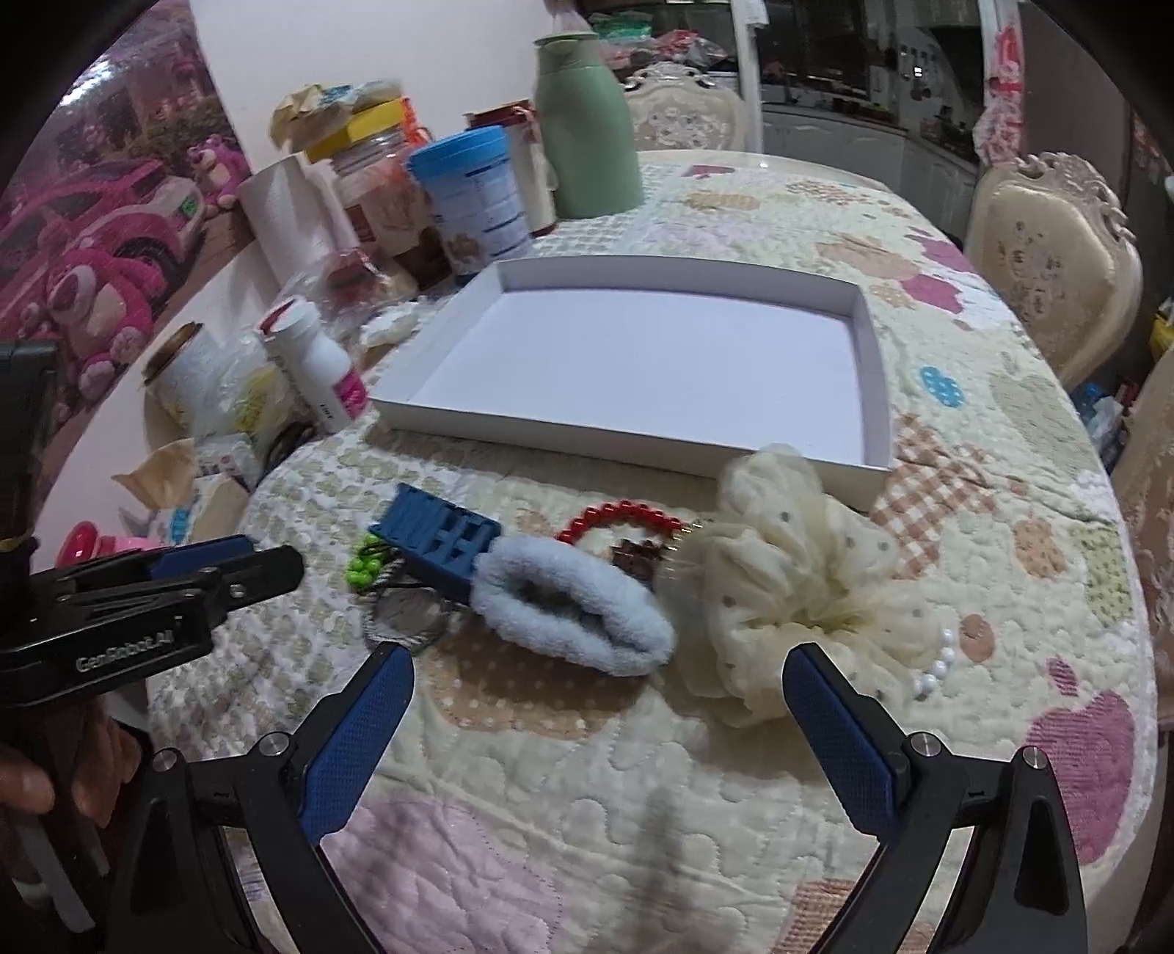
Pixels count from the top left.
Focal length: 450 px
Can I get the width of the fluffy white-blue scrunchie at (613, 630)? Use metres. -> about 0.041m
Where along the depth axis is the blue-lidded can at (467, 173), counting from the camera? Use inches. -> about 12.9in
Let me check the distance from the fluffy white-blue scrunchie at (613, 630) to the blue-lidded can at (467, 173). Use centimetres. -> about 42.8cm
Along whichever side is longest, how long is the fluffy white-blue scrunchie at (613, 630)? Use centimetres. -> about 8.3cm
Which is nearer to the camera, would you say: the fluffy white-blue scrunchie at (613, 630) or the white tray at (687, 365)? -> the fluffy white-blue scrunchie
